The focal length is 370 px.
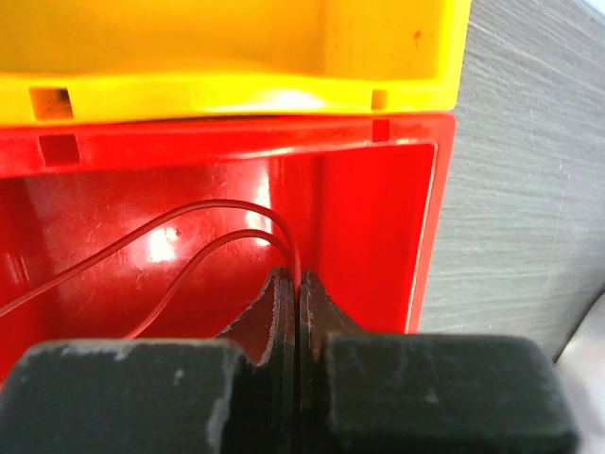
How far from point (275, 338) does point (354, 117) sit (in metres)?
0.071

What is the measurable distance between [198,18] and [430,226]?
12.6cm

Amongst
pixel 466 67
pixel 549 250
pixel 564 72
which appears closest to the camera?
pixel 466 67

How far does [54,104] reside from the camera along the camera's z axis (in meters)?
0.081

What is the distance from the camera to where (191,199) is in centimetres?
17.5

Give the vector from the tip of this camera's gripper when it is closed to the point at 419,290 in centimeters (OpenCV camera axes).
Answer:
(5.3, 0.8, 0.8)

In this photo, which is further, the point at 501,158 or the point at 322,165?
the point at 501,158

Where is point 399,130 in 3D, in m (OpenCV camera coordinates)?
(0.031, -0.032, 0.121)

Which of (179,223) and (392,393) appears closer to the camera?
(392,393)

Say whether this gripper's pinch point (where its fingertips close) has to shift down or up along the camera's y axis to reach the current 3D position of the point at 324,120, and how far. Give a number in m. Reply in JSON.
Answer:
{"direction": "up", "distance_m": 0.050}

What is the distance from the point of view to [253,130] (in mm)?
99

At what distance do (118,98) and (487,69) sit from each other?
0.232m

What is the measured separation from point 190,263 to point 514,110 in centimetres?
24.3

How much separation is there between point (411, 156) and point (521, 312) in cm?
31.6

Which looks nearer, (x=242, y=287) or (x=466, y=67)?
(x=242, y=287)

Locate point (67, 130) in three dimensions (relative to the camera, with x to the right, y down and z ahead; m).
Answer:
(-0.052, -0.022, 0.081)

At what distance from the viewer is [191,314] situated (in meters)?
0.198

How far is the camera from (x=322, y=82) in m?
0.105

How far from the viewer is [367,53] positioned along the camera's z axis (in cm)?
15.1

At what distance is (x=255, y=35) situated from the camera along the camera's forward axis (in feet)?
0.537

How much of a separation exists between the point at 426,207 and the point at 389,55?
0.194 feet

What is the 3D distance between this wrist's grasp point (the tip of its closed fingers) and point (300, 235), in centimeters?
6.5

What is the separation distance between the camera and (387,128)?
11.9 cm

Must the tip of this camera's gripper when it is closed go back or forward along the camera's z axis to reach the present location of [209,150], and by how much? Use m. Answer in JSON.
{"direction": "back", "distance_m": 0.054}

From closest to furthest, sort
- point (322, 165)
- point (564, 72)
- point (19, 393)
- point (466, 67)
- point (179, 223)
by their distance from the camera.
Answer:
point (19, 393) < point (179, 223) < point (322, 165) < point (466, 67) < point (564, 72)

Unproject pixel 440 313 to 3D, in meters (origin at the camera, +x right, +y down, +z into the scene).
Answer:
(0.115, 0.070, 0.308)

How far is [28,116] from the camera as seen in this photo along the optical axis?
78 millimetres
